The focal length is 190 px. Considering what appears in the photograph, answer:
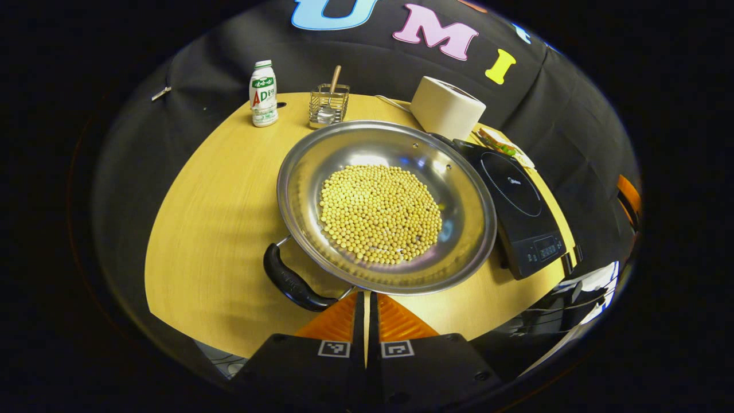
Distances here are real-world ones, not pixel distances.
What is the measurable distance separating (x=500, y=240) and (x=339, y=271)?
0.257 metres

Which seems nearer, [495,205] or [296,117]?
[495,205]

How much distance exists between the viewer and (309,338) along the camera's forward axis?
0.217 feet

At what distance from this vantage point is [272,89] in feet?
0.911

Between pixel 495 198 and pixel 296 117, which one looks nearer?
pixel 495 198

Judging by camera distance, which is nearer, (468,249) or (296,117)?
(468,249)

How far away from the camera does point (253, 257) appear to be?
0.185m

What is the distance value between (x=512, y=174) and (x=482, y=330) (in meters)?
0.387

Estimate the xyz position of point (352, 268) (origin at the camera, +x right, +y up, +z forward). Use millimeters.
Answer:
(-14, -68, 180)

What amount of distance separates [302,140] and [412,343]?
0.243 meters

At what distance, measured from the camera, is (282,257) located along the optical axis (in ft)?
0.646

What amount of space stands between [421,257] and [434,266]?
0.024 metres

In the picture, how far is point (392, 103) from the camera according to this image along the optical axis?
544 mm

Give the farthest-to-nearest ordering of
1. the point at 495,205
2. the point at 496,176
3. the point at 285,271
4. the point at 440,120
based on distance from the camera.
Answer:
the point at 440,120 → the point at 496,176 → the point at 495,205 → the point at 285,271

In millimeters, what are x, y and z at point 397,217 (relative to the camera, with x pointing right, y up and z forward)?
(41, -11, 244)

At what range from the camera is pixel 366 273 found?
17.8 cm

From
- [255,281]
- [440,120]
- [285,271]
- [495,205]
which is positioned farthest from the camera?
[440,120]

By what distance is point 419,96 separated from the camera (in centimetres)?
44.3

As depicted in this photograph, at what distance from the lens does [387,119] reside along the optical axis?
467mm

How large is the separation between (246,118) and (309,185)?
38.9 cm

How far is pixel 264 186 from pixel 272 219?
0.071 meters

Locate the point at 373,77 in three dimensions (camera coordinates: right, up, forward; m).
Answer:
(0.026, 0.585, 0.534)

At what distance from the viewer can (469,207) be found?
23.7 centimetres
